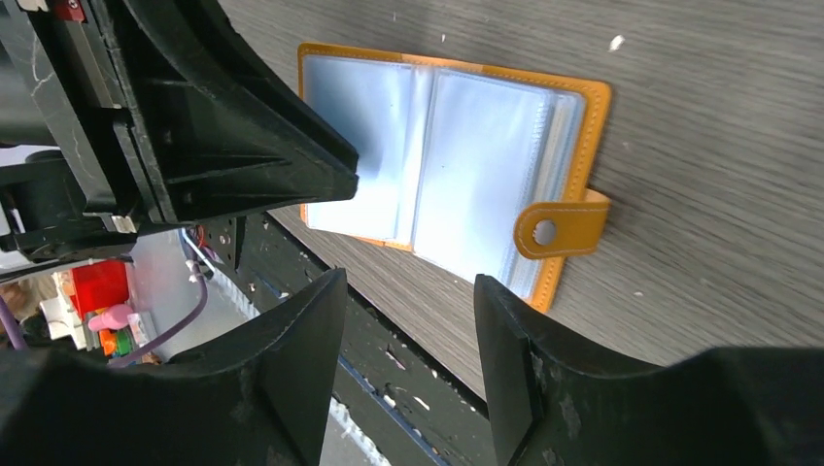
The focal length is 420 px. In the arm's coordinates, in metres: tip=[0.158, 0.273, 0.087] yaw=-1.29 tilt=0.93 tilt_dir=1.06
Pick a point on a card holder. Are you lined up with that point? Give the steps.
Card holder: at (565, 206)
Spot straight below the gripper: (499, 245)
Error right in the image ≈ 0.036 m
Error up in the image ≈ 0.026 m
Image right, in the arm's axes = (cos(yaw), sin(yaw)) = (cos(-1.29), sin(-1.29)) = (0.277, -0.961)
Image up, in the arm's axes = (-sin(yaw), cos(yaw)) = (0.961, 0.277)
Move = error right × image right + error up × image up = 0.036 × (0.277, -0.961) + 0.026 × (0.961, 0.277) = (0.035, -0.027) m
Goal = tip + move = (0.158, 0.273) + (0.035, -0.027) = (0.193, 0.246) m
Length of the move = √(0.035² + (-0.027)²) = 0.044 m
Lined up (within 0.02 m)? 0.044 ≥ 0.02, so no
